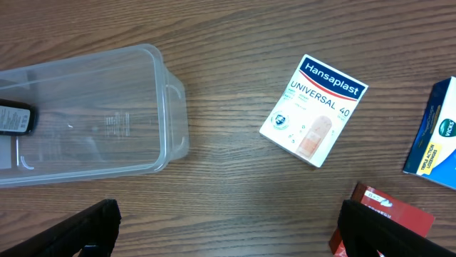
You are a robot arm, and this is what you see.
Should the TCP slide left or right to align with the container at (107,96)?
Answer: left
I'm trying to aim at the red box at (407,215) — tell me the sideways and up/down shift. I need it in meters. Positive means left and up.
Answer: -0.189, -0.111
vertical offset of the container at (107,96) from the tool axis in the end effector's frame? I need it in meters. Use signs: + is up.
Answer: -0.032
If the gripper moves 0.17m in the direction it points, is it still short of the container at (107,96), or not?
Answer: Yep
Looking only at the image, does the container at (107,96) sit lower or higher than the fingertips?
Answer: Higher
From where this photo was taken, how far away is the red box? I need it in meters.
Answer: 0.239
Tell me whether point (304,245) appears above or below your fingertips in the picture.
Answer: Below
